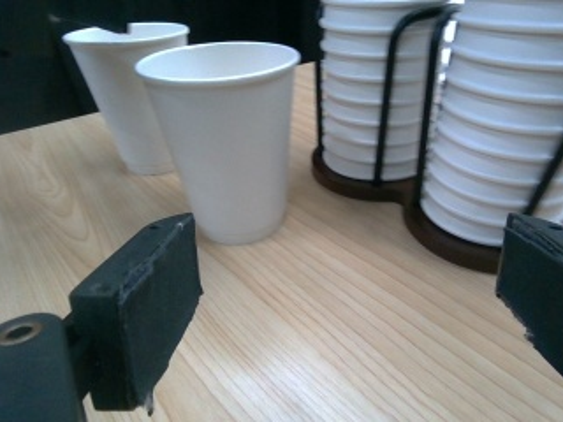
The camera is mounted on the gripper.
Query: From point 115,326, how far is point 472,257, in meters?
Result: It comes to 0.202 m.
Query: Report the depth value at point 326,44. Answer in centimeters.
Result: Roughly 25.9 cm from the viewpoint.
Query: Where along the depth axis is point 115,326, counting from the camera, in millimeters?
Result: The depth is 64 mm.
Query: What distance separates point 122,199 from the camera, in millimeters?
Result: Approximately 310 mm.
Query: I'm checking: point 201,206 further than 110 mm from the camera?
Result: Yes.
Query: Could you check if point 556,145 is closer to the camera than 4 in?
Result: No.
